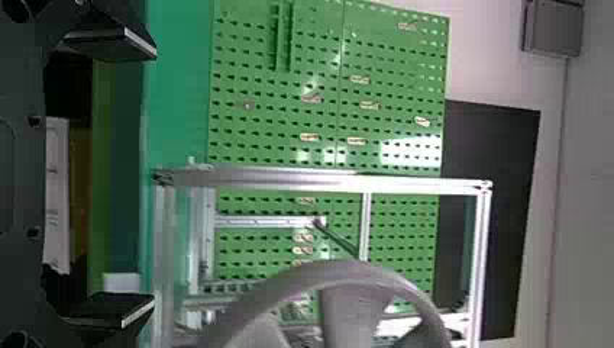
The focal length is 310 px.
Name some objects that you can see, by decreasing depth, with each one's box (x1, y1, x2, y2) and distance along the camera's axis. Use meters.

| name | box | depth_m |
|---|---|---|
| gray wall box | [523, 0, 584, 58] | 1.608 |
| black flat panel | [437, 102, 540, 339] | 1.558 |
| green perforated pegboard | [209, 0, 449, 291] | 1.274 |
| aluminum profile frame | [154, 165, 492, 348] | 0.351 |

